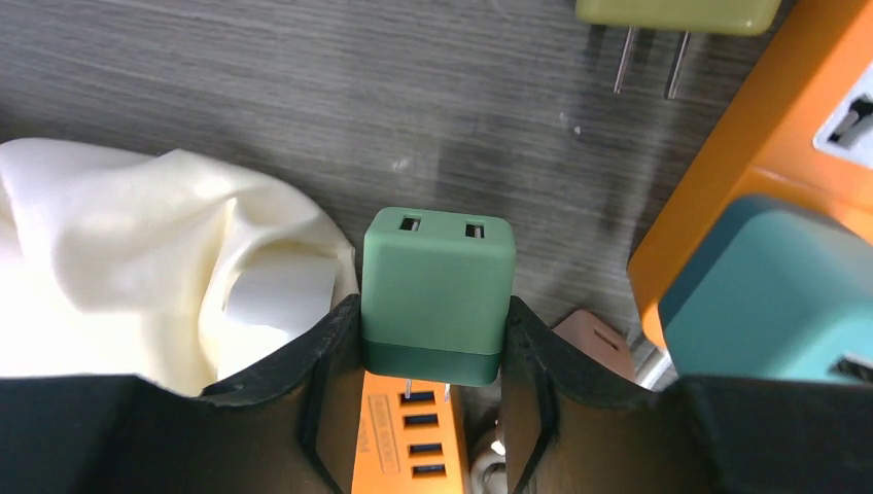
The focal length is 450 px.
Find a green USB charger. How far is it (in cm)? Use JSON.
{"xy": [438, 254], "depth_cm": 11.2}
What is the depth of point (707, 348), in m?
0.093
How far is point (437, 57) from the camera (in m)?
0.137
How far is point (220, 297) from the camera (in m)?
0.148
